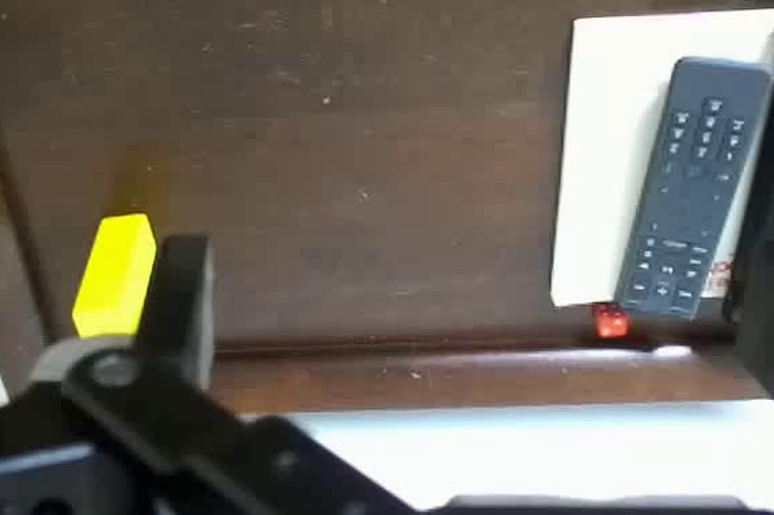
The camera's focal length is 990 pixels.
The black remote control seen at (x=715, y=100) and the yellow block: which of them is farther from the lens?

The yellow block.

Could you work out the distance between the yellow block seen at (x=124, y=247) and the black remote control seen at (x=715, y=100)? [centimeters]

32.6 centimeters.

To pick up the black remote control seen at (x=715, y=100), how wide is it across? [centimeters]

4.6 centimeters.

